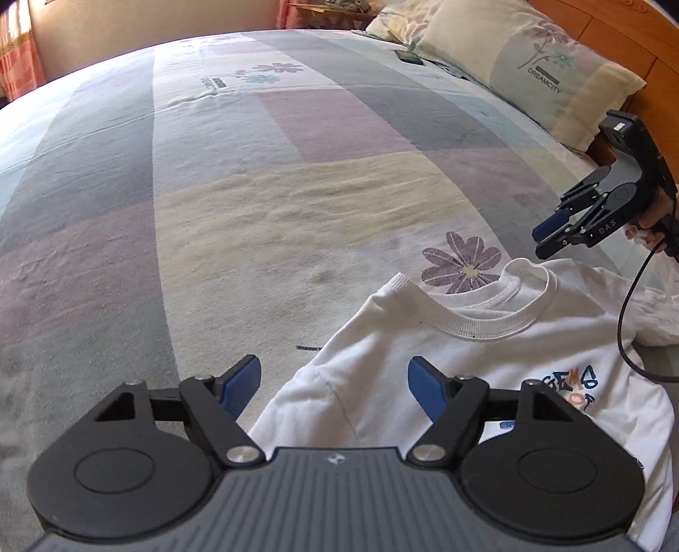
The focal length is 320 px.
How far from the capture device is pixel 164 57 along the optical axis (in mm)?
619

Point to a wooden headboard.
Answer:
[615, 25]

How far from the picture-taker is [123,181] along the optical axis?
28.7 centimetres

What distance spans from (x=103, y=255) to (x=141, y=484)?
26.2cm

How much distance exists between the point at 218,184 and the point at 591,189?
15.63 inches

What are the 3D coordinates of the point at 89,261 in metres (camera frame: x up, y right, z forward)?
(0.022, -0.224, 0.224)

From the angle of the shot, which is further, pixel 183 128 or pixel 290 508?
pixel 183 128

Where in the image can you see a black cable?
[620, 330]

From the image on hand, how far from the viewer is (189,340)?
0.206 meters

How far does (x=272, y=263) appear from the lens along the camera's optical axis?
256mm

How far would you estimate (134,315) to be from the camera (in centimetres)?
20.7

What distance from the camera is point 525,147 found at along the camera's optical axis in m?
0.525

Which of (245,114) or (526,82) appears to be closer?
(245,114)

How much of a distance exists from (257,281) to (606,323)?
368 mm

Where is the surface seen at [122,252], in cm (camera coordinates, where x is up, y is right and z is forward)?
(3.0, -19.1, 23.6)

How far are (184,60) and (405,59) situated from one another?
2.165 ft

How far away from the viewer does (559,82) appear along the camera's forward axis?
0.533 m

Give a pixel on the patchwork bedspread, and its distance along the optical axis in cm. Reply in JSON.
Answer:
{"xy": [254, 191], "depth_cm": 30.4}

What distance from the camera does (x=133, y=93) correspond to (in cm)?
44.1

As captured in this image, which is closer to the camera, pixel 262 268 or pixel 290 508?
pixel 290 508

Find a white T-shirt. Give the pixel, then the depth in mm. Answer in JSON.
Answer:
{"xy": [467, 361], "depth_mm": 220}
